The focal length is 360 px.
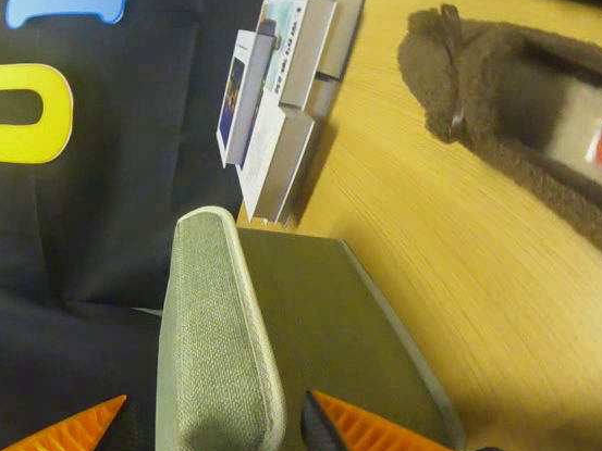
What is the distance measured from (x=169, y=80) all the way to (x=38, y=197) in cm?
50.6

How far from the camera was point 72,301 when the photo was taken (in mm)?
939

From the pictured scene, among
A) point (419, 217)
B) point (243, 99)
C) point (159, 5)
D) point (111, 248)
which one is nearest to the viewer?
point (419, 217)

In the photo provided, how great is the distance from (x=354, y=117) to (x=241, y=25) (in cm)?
48.6

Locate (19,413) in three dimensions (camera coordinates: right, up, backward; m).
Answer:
(-0.675, -0.536, -0.556)

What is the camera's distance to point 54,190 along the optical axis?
776 millimetres

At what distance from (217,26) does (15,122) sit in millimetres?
549

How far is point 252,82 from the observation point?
0.47 m

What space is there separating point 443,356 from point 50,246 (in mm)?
1059

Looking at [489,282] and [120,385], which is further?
[120,385]

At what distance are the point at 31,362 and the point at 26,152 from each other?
26.22 inches

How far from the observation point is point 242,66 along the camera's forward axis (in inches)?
19.50

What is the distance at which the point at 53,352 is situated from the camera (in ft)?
2.50

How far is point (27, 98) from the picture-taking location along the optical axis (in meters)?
0.61

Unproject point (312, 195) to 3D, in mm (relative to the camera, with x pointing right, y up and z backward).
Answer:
(17, 46, -471)

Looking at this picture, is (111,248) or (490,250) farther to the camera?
(111,248)

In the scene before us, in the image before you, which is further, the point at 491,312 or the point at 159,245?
the point at 159,245

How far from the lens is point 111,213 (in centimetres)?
86.3

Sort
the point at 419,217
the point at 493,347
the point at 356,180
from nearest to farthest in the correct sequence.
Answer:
the point at 493,347 → the point at 419,217 → the point at 356,180

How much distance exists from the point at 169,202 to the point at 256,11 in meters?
0.60

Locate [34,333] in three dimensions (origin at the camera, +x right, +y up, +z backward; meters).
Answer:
(-0.763, -0.352, -0.779)

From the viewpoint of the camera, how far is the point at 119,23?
584 millimetres

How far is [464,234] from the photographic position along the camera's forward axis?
9.43 inches
